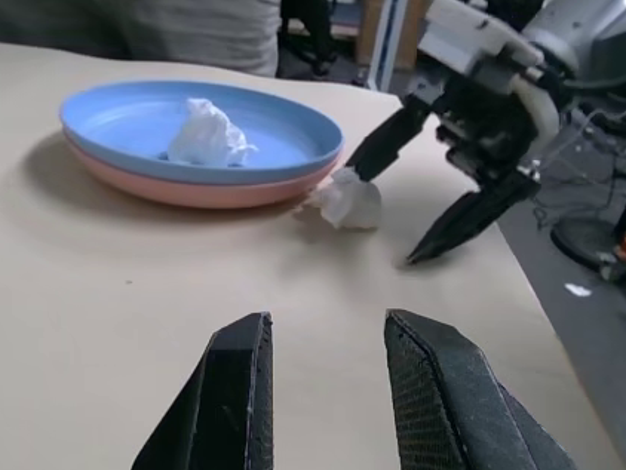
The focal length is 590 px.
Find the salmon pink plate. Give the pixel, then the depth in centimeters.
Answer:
[201,192], 34.2 centimeters

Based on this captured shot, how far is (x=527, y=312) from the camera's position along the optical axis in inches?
12.47

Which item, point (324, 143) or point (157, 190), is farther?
point (324, 143)

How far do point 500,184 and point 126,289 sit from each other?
216mm

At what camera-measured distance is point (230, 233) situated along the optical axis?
1.112 ft

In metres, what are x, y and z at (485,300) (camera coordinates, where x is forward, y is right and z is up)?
(0.320, 0.093, -0.036)

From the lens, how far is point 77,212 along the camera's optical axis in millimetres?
332

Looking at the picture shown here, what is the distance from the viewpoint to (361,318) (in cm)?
28.8

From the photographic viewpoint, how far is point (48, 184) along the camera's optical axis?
14.02 inches

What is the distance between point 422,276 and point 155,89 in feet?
0.890

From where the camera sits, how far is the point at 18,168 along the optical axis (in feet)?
1.214

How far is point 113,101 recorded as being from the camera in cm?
44.0

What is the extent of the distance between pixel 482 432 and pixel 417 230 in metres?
0.318

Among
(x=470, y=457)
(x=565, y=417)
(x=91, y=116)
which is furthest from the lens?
(x=91, y=116)

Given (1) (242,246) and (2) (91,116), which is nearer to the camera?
(1) (242,246)

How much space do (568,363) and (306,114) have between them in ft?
0.883

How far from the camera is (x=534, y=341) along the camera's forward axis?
29.6 centimetres

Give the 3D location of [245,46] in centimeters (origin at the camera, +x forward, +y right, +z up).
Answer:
(81.4, -9.2, 25.6)
